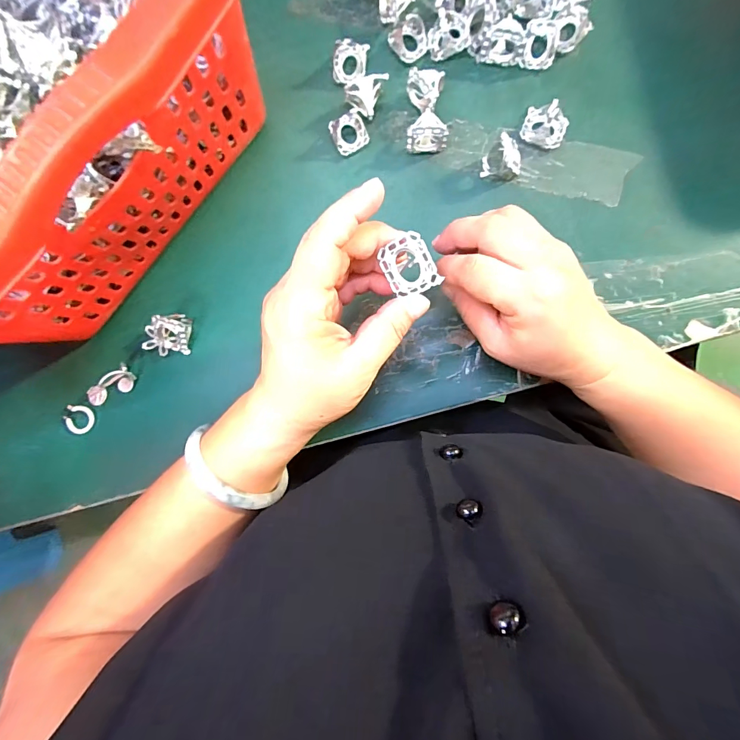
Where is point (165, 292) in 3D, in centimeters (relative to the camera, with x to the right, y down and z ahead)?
(-16.6, -6.3, 31.5)

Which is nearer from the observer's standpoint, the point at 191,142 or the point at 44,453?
the point at 191,142

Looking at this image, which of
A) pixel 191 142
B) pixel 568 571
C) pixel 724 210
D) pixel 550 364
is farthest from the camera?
pixel 724 210

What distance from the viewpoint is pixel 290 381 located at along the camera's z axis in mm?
201

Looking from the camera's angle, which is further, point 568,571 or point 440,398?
point 440,398

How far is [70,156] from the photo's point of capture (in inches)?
6.46

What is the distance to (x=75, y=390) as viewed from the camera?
0.319 meters

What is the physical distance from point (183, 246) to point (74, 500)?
0.223 m

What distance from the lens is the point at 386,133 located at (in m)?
0.309

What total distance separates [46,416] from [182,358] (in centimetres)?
12.8

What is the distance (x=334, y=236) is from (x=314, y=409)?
3.46 inches

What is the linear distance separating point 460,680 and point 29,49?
1.089 ft

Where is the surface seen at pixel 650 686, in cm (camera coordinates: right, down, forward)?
(8.2, 9.3, 11.4)

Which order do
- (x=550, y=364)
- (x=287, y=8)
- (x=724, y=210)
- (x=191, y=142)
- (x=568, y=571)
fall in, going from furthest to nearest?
1. (x=287, y=8)
2. (x=724, y=210)
3. (x=191, y=142)
4. (x=550, y=364)
5. (x=568, y=571)

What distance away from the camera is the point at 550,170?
0.973ft

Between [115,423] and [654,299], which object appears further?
[115,423]

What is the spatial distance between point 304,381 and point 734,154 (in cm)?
35.5

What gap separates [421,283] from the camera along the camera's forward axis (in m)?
0.210

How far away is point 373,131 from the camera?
1.014ft

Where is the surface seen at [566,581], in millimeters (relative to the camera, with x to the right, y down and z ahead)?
(69, 74, 136)

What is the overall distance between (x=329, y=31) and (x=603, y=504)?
0.392m

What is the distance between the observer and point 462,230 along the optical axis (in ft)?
0.769

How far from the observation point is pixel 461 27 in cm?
29.8
